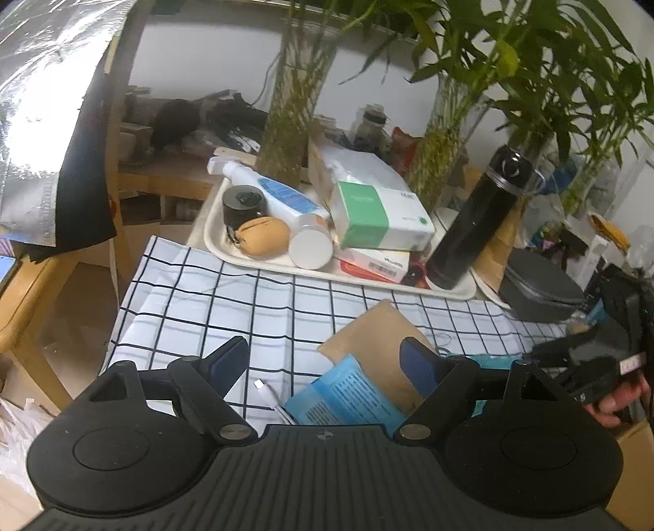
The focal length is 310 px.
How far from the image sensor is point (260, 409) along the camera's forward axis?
250 millimetres

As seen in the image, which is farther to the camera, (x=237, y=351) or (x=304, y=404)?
(x=304, y=404)

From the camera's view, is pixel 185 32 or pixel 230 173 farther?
pixel 185 32

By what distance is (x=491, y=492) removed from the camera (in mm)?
39

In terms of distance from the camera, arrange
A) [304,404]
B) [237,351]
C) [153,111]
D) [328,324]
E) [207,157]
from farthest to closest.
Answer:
1. [153,111]
2. [207,157]
3. [328,324]
4. [304,404]
5. [237,351]

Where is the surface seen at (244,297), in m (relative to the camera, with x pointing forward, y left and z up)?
(0.336, 0.091, -0.028)

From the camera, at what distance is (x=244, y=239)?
1.181 feet

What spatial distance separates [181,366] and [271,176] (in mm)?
434

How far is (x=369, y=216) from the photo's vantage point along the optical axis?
0.385m

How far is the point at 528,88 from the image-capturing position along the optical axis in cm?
35.0

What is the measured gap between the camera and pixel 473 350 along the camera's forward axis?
1.261ft

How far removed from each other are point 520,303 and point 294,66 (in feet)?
1.699

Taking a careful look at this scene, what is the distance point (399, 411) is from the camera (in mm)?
249

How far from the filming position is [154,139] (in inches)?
24.73

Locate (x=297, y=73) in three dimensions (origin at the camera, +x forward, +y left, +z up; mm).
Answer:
(374, 39, 292)

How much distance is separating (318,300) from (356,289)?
62 millimetres

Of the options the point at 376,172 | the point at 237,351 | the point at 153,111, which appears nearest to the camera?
the point at 237,351

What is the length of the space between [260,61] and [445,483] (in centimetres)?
103.1

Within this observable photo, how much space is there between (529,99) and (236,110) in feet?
2.096

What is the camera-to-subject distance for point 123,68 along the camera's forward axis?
13.66 inches

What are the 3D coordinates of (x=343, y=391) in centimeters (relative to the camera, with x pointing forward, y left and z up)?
(25.7, -1.7, -10.6)

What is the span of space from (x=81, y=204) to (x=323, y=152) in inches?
15.86

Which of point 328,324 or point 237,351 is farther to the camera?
point 328,324
